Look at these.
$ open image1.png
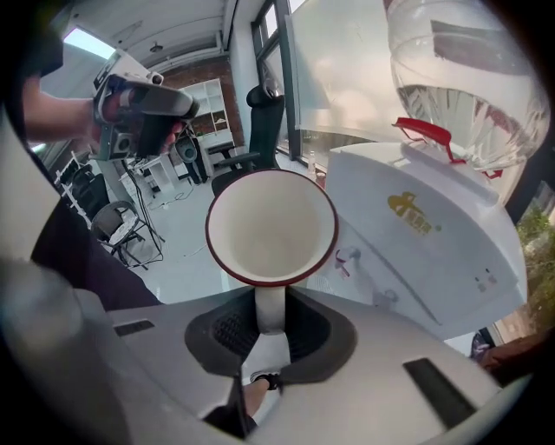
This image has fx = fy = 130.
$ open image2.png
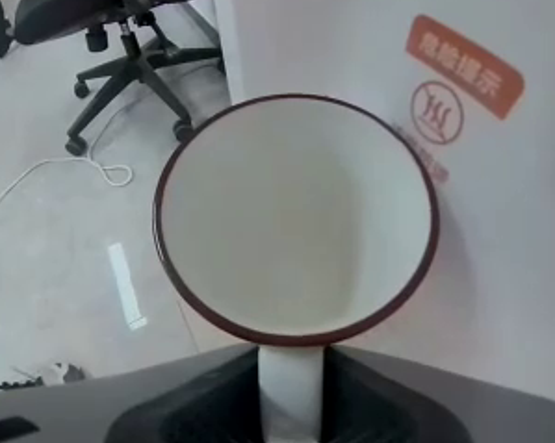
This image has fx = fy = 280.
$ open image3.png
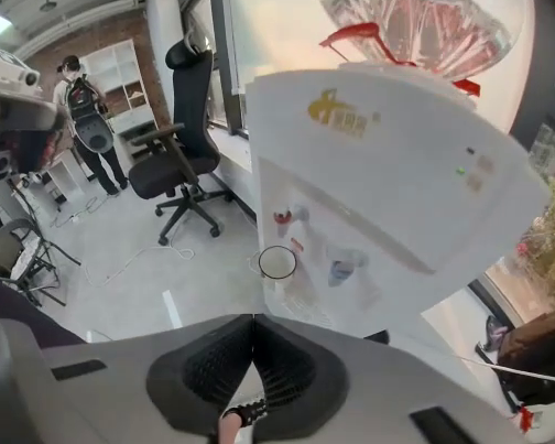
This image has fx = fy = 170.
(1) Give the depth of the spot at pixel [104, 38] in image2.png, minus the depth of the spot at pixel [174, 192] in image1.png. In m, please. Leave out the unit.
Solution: -1.59
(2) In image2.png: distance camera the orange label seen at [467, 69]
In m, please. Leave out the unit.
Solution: 0.05
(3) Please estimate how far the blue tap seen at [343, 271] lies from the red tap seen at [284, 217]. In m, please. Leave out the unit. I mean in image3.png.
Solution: 0.11
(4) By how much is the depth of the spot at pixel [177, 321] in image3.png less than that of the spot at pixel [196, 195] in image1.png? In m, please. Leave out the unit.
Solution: 1.31
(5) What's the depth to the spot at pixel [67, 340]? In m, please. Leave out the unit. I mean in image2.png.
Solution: 0.57
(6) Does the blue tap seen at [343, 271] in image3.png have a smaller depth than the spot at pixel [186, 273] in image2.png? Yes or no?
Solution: no
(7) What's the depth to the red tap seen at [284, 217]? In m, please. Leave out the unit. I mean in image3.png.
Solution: 0.24
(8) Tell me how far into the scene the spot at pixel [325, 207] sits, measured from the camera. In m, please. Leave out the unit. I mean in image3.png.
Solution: 0.22
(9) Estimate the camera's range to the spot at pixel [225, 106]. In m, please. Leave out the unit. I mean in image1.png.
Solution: 2.29
